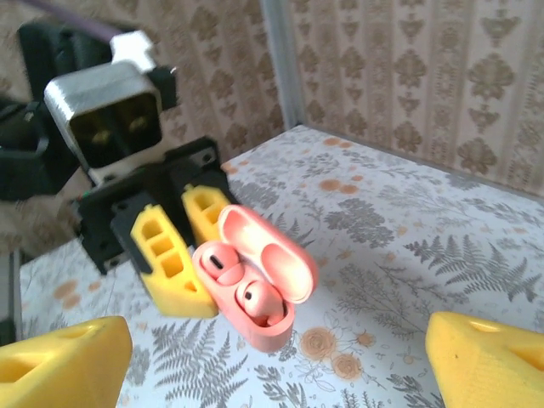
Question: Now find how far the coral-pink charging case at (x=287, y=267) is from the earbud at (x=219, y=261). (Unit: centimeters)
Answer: 3.2cm

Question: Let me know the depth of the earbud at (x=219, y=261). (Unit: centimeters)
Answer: 15.2cm

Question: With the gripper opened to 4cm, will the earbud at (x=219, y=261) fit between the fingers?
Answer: yes

